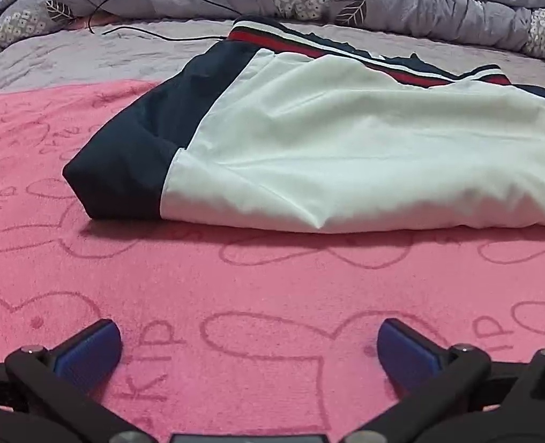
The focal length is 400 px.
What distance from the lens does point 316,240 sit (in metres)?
0.19

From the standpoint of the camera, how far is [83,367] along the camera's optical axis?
0.10m

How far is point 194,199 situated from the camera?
0.18 m

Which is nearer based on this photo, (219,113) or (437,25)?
(219,113)

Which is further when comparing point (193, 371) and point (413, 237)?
point (413, 237)

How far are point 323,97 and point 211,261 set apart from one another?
13.9cm

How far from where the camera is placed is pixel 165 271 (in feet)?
0.56

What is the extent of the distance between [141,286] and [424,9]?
88.0 cm

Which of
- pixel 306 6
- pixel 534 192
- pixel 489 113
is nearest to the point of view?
pixel 534 192

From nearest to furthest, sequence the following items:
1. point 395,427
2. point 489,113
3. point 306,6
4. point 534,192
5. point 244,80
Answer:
point 395,427
point 534,192
point 489,113
point 244,80
point 306,6

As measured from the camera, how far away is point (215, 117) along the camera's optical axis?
26.4 centimetres

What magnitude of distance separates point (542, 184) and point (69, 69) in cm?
60.2

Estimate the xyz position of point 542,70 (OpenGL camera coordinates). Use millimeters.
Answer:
(605, 337, -699)

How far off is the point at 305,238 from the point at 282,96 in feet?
0.38

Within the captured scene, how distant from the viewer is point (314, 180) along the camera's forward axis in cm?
20.3

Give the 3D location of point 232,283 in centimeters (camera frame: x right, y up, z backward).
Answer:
(-1.7, -2.6, -16.8)

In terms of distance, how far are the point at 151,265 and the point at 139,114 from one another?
104 mm

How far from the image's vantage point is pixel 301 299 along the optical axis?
16.1cm

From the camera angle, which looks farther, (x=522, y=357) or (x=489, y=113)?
(x=489, y=113)

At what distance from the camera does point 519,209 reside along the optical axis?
0.20 meters

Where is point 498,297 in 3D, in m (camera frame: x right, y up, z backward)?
(0.106, -0.034, -0.163)

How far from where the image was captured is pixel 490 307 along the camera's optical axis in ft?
0.52

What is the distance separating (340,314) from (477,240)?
3.86 inches
